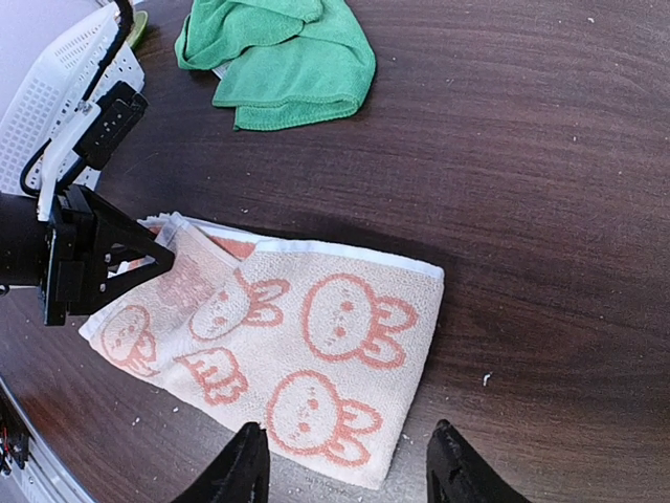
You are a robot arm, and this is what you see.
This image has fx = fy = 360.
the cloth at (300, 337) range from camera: 201 millimeters
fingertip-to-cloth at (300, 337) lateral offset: left 25 millimeters
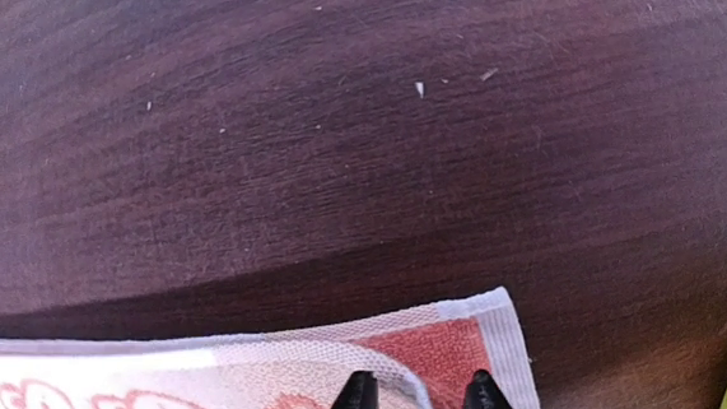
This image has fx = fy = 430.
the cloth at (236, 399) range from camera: 122 millimeters
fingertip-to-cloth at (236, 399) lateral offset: left 62 millimeters
